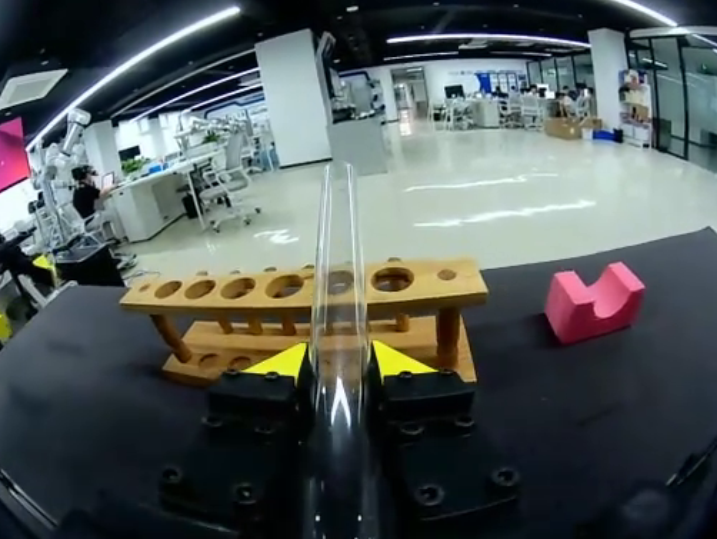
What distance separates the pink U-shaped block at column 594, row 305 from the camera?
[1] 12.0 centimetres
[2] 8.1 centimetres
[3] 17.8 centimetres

3

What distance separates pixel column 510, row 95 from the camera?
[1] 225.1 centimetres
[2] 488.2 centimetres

2

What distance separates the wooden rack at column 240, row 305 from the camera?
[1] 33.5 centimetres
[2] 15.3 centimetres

2

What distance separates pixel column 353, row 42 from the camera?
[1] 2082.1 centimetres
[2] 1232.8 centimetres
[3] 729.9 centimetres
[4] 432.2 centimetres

4

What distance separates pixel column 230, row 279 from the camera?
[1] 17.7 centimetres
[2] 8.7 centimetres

1

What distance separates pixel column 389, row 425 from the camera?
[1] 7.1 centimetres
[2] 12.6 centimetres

1

